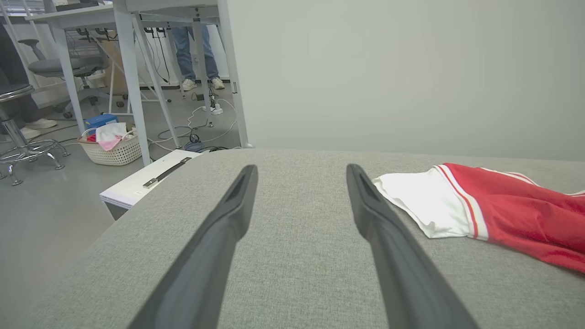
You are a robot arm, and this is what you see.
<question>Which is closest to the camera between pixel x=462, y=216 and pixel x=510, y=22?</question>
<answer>pixel x=462, y=216</answer>
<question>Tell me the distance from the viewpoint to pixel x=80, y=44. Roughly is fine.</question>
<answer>~186 cm</answer>
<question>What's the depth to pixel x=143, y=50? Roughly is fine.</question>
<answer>~112 cm</answer>
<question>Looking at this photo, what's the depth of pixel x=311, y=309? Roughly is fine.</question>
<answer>~20 cm</answer>
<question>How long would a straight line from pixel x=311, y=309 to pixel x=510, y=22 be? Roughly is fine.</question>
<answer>~72 cm</answer>
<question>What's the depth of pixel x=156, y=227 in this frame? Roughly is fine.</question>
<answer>~30 cm</answer>
